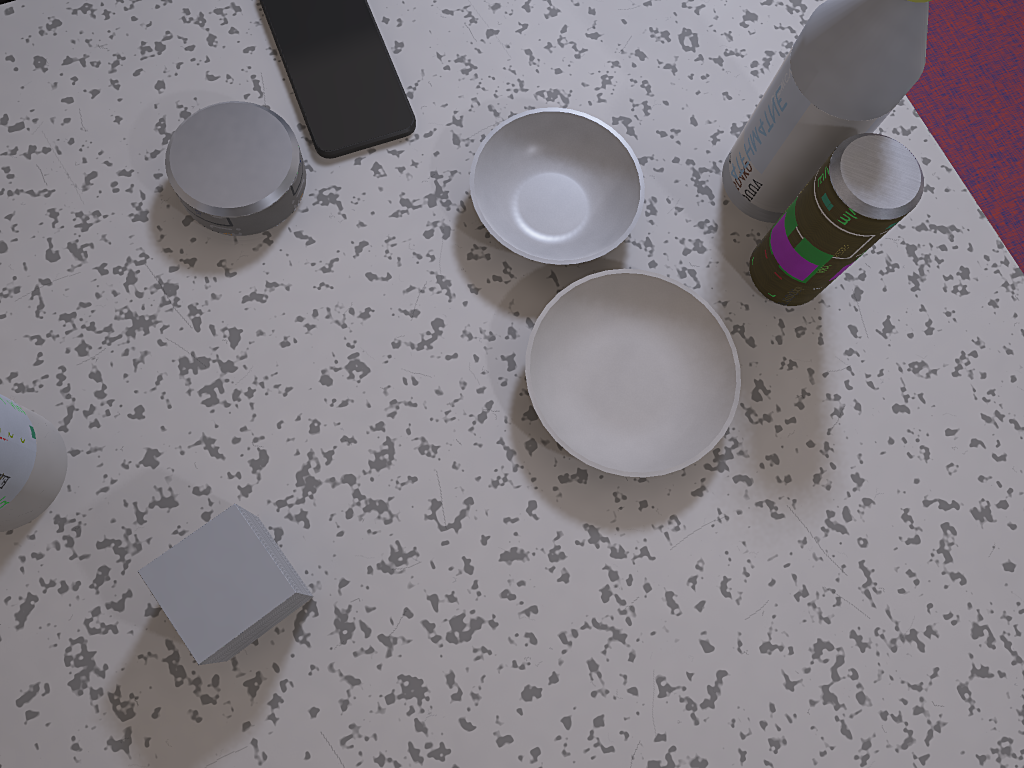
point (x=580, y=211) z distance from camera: 57.3 centimeters
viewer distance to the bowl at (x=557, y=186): 57.7 centimeters
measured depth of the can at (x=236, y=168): 52.8 centimeters
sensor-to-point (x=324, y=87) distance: 58.0 centimeters
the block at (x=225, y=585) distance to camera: 43.2 centimeters
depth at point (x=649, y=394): 53.8 centimeters
